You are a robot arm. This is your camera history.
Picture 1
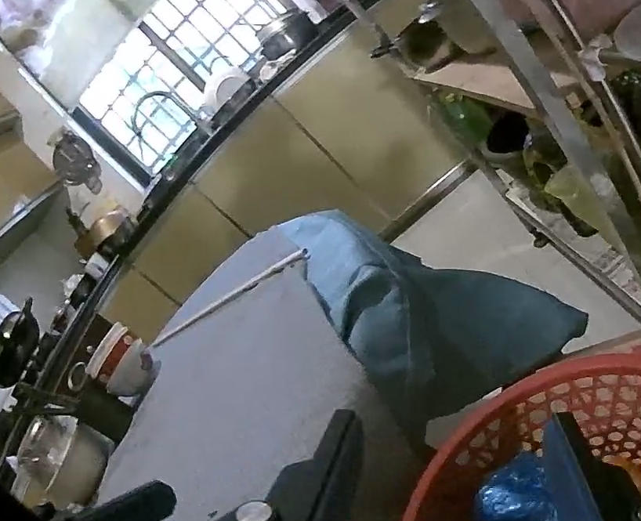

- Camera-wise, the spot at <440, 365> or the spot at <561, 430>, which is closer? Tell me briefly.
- It looks like the spot at <561, 430> is nearer.
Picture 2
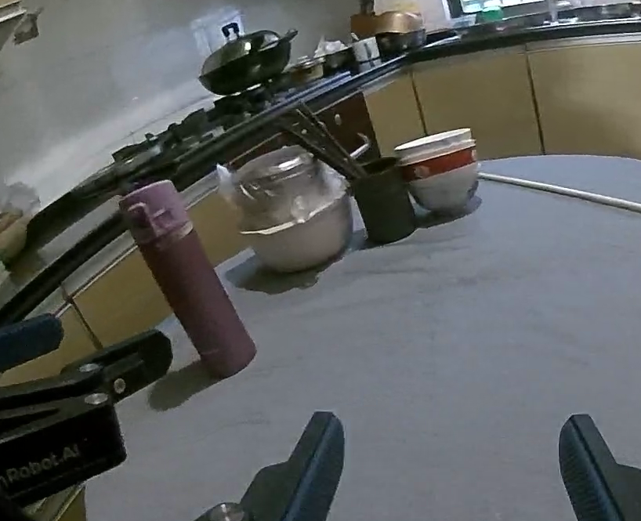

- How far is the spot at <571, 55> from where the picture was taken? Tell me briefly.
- 130.2cm or so.
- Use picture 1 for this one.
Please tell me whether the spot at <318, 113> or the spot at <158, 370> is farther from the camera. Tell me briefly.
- The spot at <318, 113>, I'd say.
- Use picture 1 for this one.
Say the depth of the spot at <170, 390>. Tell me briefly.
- Looks like 70.6cm.
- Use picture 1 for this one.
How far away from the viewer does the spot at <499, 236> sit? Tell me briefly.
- 134.3cm from the camera.
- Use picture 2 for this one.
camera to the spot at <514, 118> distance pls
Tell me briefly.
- 151.4cm.
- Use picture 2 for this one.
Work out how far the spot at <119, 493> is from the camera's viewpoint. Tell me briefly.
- That's 42.2cm.
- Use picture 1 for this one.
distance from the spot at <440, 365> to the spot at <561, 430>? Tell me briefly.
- approx 32.0cm
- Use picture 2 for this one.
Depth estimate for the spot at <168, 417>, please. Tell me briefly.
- It's about 50.5cm away.
